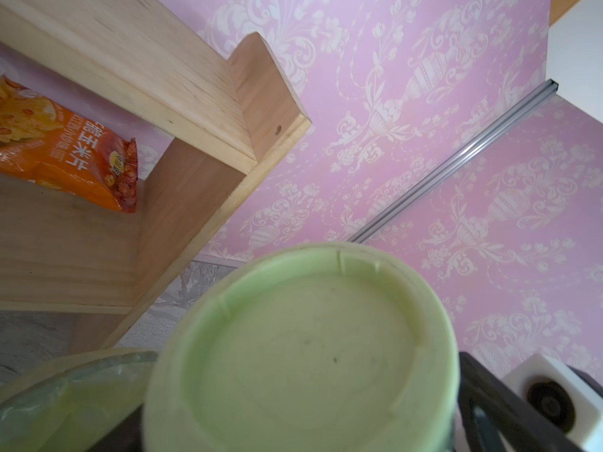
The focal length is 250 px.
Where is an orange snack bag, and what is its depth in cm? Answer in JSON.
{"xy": [34, 142], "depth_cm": 25.3}
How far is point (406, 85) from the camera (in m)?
0.55
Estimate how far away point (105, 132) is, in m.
0.32
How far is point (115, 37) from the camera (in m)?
0.15
